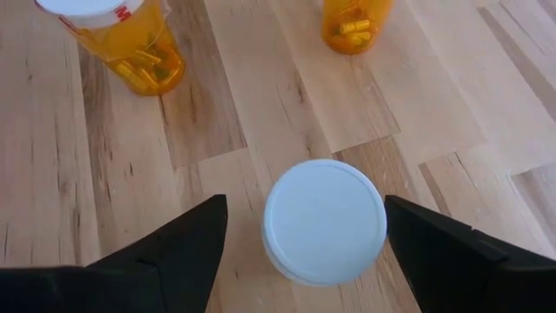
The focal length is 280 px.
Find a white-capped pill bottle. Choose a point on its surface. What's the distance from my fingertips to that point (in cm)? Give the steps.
Where the fingertips would meet: at (310, 205), depth ≈ 10.9 cm
White-capped pill bottle: at (324, 221), depth ≈ 7.9 cm
Ahead = object depth − fingertip depth = 7.9 − 10.9 = -3.0 cm
Right of the fingertips ≈ 0.1 cm
Down from the fingertips ≈ -0.1 cm
Distance = √(ahead² + right² + down²) = √((-3.0)² + 0.1² + (-0.1)²) = 3.0 cm
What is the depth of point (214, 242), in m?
0.091
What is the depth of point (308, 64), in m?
0.180
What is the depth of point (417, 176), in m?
0.156
